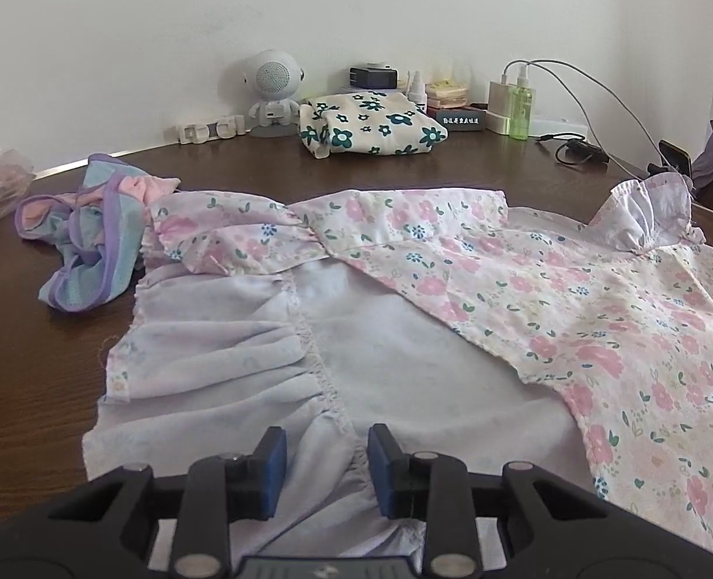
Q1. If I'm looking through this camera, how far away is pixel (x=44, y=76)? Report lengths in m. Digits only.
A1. 0.479

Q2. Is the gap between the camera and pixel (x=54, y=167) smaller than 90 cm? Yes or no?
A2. yes

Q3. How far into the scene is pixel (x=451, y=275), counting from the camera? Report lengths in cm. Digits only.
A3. 26.4

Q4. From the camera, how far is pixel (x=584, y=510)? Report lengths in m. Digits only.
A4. 0.071

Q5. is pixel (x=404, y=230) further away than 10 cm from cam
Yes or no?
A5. yes

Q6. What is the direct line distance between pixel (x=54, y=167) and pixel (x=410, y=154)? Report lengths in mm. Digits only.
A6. 549

